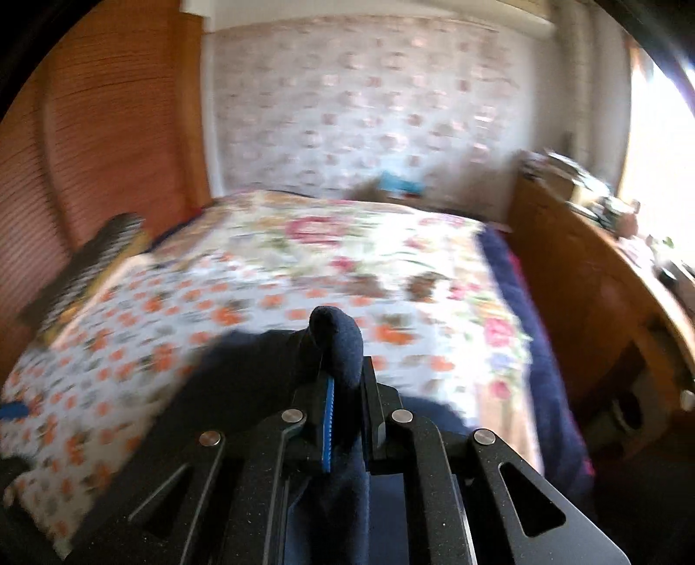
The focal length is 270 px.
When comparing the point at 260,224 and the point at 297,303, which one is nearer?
the point at 297,303

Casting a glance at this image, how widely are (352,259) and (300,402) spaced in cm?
80.7

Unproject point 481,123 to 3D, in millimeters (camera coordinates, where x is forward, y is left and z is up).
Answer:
(1440, -945, 1206)

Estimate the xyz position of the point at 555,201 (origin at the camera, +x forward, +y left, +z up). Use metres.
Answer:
(1.144, -1.208, 0.547)

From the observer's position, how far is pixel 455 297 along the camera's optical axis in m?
0.740

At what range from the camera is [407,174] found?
1.788m

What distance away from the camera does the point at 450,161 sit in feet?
5.461

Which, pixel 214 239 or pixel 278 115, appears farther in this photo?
pixel 278 115

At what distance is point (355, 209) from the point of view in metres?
1.234

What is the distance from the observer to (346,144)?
1.718 meters

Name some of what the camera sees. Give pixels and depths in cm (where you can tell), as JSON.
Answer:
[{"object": "navy blue garment", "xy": [341, 344], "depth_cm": 10.4}, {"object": "wooden headboard wall", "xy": [108, 131]}]

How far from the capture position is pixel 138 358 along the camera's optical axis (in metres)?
0.261

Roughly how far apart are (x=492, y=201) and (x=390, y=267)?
148.0 cm

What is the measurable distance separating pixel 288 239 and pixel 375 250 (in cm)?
31.5

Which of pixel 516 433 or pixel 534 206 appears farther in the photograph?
pixel 534 206

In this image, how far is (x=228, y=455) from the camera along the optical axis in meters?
0.061

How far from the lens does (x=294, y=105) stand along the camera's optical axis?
1571mm

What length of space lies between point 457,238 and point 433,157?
0.976 meters
